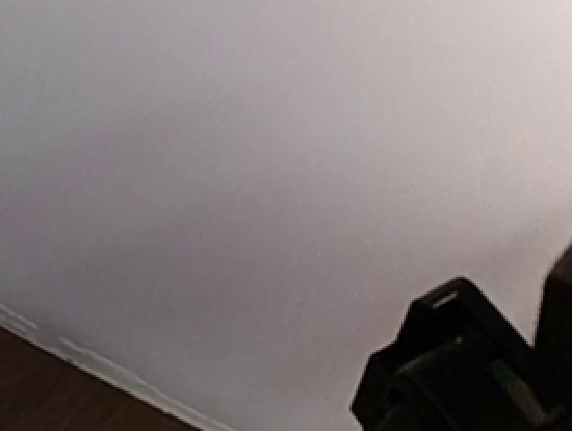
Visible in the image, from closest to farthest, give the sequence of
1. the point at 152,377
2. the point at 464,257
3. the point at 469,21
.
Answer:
the point at 469,21, the point at 464,257, the point at 152,377

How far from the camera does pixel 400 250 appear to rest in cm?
64.7

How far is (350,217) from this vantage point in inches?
25.67

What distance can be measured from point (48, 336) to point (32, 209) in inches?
5.74

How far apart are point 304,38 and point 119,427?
0.413 m

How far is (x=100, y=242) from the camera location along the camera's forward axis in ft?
2.378

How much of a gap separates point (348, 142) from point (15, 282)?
0.417 m

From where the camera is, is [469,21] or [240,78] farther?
[240,78]

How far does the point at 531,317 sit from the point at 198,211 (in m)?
0.337

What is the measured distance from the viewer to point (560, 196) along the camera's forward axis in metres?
0.598

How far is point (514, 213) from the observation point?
0.613 metres

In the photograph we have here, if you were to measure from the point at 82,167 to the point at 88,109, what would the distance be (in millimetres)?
62

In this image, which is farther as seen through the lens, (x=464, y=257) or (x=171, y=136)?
(x=171, y=136)

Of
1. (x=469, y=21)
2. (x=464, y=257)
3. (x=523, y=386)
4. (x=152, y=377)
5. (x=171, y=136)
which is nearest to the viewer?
(x=523, y=386)

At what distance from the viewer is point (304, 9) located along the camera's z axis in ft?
2.017

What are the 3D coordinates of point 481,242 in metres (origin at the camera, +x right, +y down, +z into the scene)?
(0.179, 0.023, 0.626)

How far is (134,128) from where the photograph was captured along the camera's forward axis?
68.4 centimetres

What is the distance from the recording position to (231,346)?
71.5cm

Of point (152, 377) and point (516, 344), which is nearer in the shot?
point (516, 344)

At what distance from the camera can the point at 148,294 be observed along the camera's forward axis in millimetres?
725

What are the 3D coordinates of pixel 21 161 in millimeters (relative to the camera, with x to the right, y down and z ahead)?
(-287, -61, 726)

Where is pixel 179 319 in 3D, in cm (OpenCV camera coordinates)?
(-11.1, 10.9, 72.1)

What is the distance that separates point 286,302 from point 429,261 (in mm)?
148
